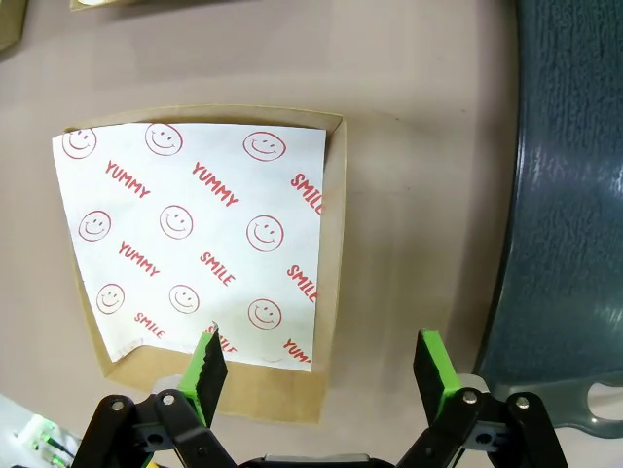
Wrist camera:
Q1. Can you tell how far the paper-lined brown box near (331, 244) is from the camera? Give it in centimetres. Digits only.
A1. 16.2

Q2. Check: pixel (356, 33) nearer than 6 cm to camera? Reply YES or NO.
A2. NO.

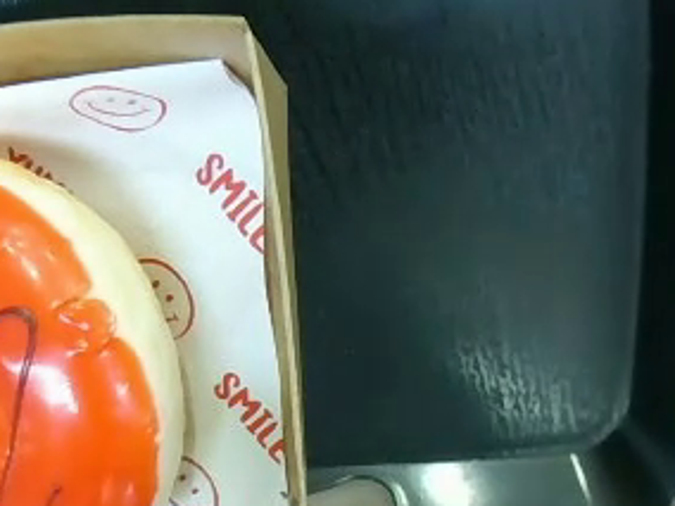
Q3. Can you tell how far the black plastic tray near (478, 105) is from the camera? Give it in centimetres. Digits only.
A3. 24.1

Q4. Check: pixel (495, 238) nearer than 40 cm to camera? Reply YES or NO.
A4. YES.

